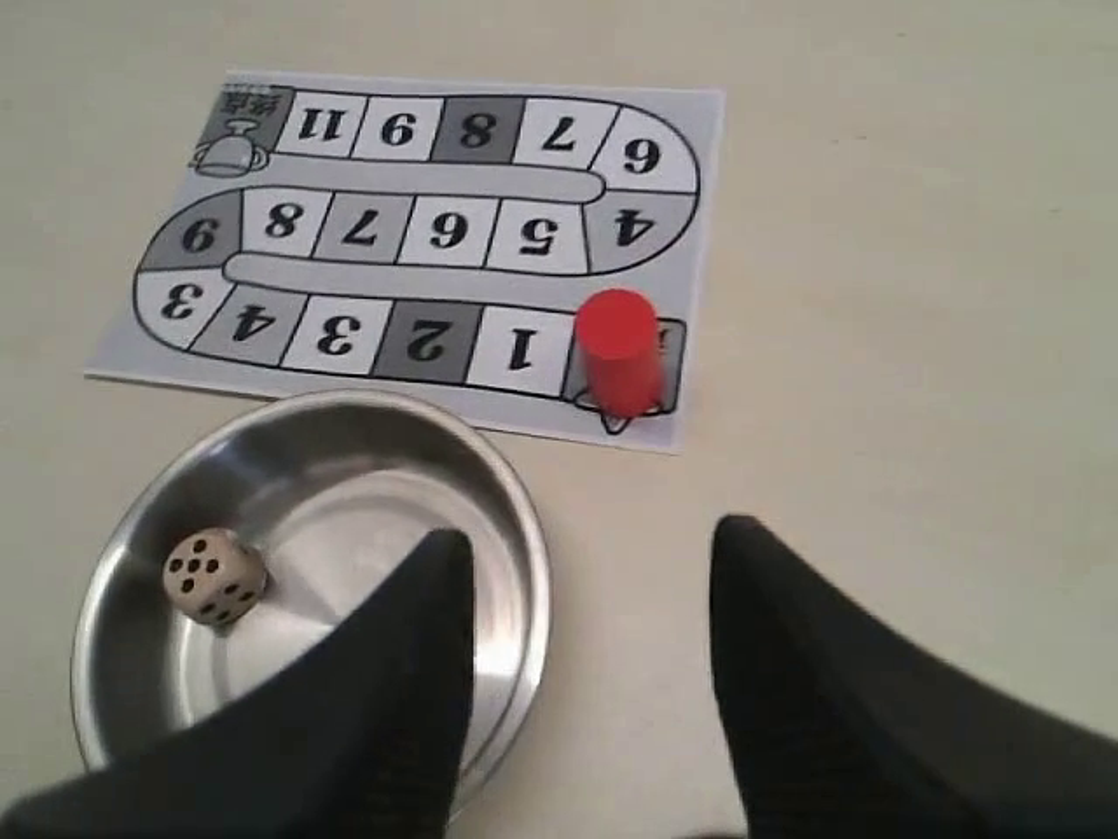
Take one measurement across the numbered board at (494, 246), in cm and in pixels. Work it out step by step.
True size ≈ 29.3 cm
Edges: (173, 206), (700, 273)
Size in the image = √((700 − 173)² + (273 − 206)²) = 531 px
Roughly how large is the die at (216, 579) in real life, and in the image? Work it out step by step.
True size ≈ 3.9 cm
Edges: (175, 547), (250, 607)
Size in the image = √((250 − 175)² + (607 − 547)²) = 96 px
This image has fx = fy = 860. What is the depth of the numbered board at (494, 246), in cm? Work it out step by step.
Depth = focal length × true size / size in the image = 860 × 29.3 / 531 = 47.5 cm
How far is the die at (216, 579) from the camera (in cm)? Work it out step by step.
Depth = focal length × true size / size in the image = 860 × 3.9 / 96 = 34.9 cm
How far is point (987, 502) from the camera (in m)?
0.35
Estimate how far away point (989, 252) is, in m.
0.40
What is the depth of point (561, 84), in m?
0.49
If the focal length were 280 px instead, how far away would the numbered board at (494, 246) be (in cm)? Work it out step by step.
Depth = focal length × true size / size in the image = 280 × 29.3 / 531 = 15.5 cm
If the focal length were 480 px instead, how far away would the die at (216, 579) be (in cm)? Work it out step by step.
Depth = focal length × true size / size in the image = 480 × 3.9 / 96 = 19.5 cm
